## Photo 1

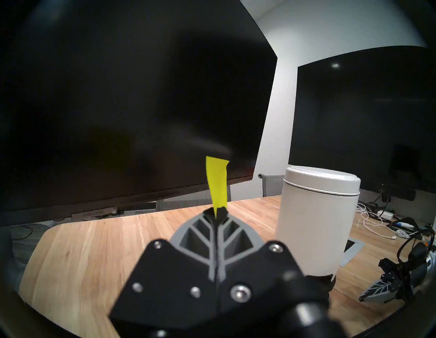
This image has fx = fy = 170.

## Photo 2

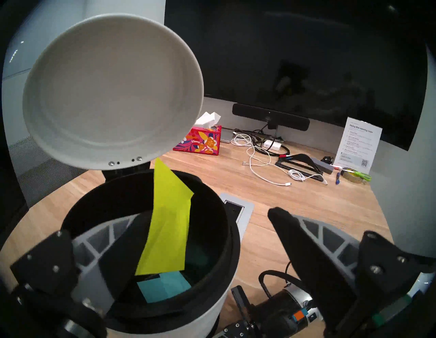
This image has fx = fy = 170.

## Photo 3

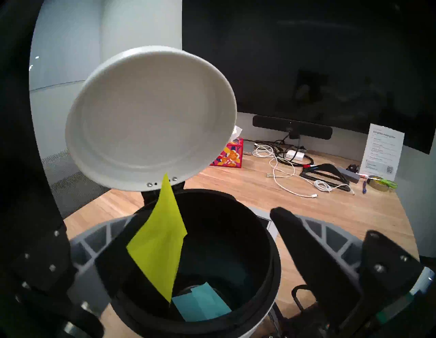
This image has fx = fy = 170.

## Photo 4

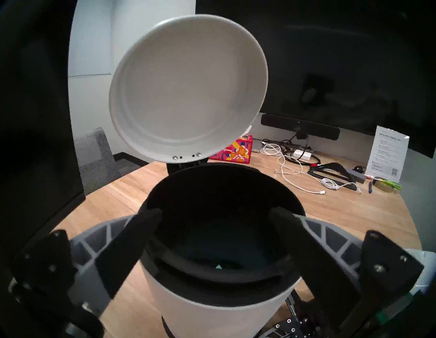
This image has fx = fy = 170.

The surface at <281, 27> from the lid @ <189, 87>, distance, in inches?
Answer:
approximately 39.5 inches
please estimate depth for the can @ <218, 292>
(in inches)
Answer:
approximately 3.7 inches
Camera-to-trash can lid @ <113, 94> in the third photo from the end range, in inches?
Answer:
approximately 6.5 inches
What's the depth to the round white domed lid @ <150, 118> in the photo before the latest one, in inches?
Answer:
approximately 7.3 inches
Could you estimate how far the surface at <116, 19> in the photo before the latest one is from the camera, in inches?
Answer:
approximately 54.1 inches
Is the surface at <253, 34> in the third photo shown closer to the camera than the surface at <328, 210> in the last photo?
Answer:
no
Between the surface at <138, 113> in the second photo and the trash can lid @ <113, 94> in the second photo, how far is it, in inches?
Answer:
approximately 1.6 inches
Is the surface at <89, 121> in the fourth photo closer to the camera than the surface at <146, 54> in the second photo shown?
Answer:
no
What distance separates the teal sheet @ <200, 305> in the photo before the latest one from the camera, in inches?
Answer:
approximately 9.9 inches
